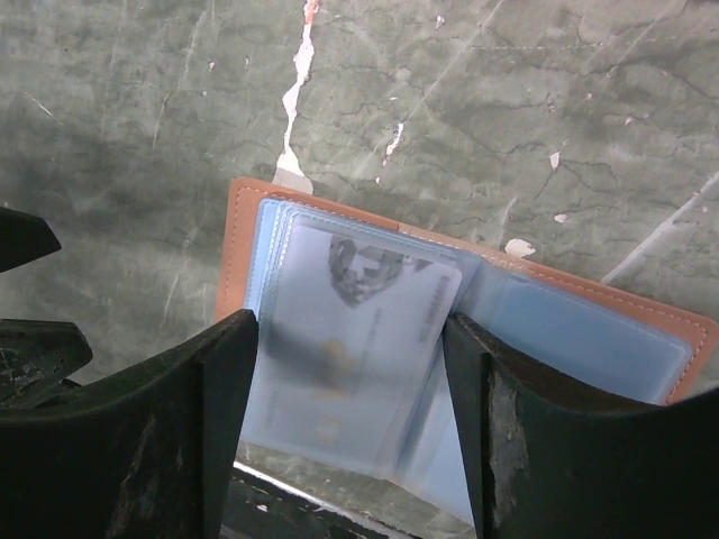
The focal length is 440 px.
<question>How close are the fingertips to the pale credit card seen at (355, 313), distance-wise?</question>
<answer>1.2 cm</answer>
